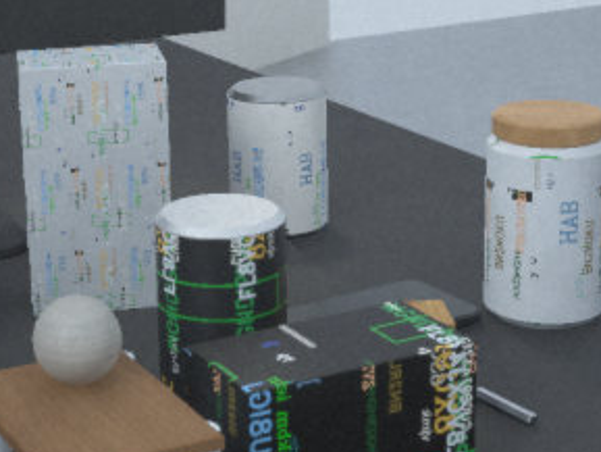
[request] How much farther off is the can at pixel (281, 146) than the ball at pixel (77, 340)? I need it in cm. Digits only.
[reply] 42.6
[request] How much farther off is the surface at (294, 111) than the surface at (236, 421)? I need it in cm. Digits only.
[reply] 40.3
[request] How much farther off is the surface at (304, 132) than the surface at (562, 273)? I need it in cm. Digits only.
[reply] 16.6
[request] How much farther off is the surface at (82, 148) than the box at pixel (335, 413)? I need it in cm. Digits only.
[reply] 24.5
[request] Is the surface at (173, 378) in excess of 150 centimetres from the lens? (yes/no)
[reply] No
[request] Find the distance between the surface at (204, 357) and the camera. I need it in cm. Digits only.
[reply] 77.9
